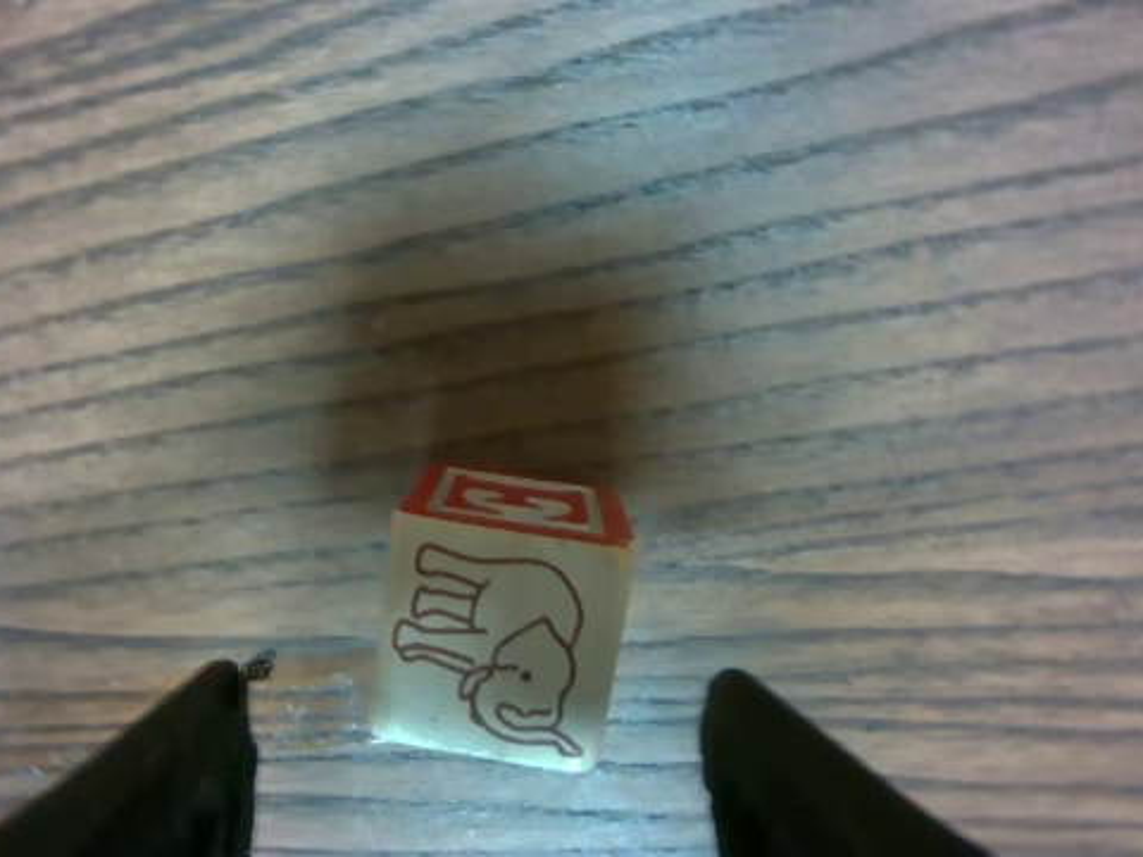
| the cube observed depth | 93 mm |
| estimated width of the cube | 29 mm |
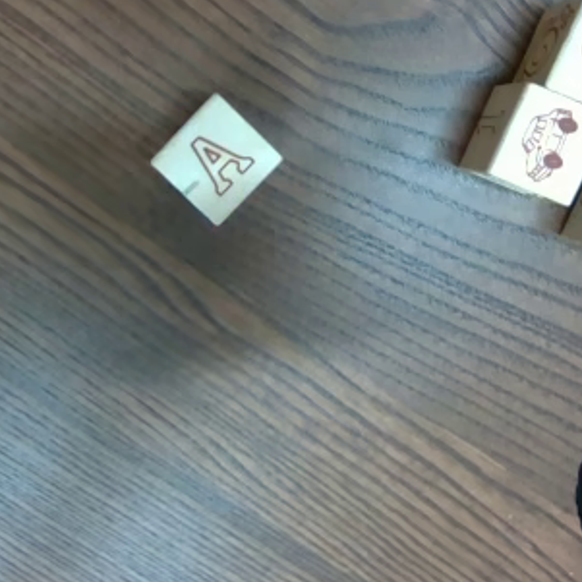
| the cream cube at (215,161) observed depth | 193 mm |
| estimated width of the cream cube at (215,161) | 30 mm |
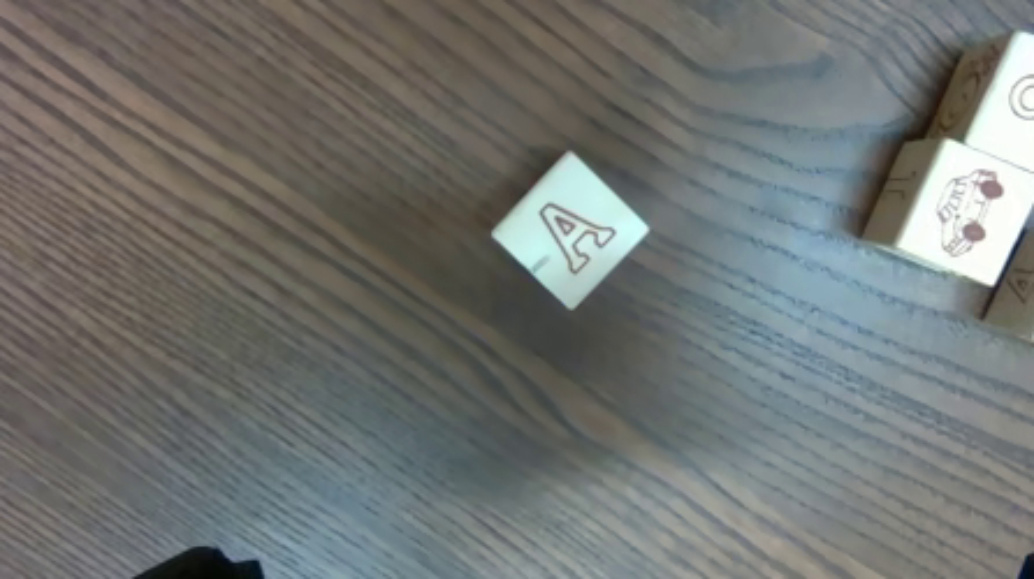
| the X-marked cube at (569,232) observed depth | 193 mm |
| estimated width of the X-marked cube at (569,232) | 30 mm |
